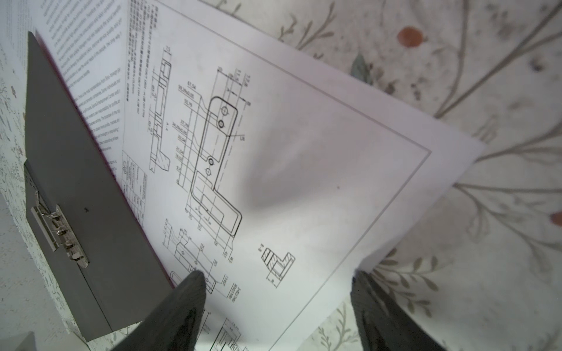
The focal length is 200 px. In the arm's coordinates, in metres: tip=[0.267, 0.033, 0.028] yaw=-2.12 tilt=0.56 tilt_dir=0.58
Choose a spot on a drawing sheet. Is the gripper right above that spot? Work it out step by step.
Drawing sheet: pixel (284, 171)
Spot straight below the gripper: (294, 257)
Gap right in the image ≈ -0.008 m
Gap up in the image ≈ 0.047 m
Image right, in the arm's axes = (cos(yaw), sin(yaw)) = (cos(-2.12), sin(-2.12)) = (-0.522, -0.853)
Image up, in the arm's axes = (-sin(yaw), cos(yaw)) = (0.853, -0.522)
Move = gap right · image right + gap up · image up = -0.008 · (-0.522, -0.853) + 0.047 · (0.853, -0.522) = (0.044, -0.018) m
Goal = tip + move = (0.267, 0.033) + (0.044, -0.018) = (0.311, 0.015) m
Length of the move = √(0.044² + (-0.018)²) = 0.048 m
Lined up (within 0.02 m)? 0.048 ≥ 0.02, so no
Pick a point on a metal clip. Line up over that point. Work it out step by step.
Metal clip: pixel (57, 232)
Spot straight below the gripper: (294, 257)
Gap right in the image ≈ -0.388 m
Gap up in the image ≈ -0.085 m (as if seen from straight overhead; perspective puts the point's pixel above the landing spot)
Image right, in the arm's axes = (cos(yaw), sin(yaw)) = (cos(-2.12), sin(-2.12)) = (-0.522, -0.853)
Image up, in the arm's axes = (-sin(yaw), cos(yaw)) = (0.853, -0.522)
Move = gap right · image right + gap up · image up = -0.388 · (-0.522, -0.853) + (-0.085) · (0.853, -0.522) = (0.130, 0.375) m
Goal = tip + move = (0.267, 0.033) + (0.130, 0.375) = (0.397, 0.408) m
Length of the move = √(0.130² + 0.375²) = 0.397 m
Already lined up (within 0.02 m)? 0.397 ≥ 0.02, so no
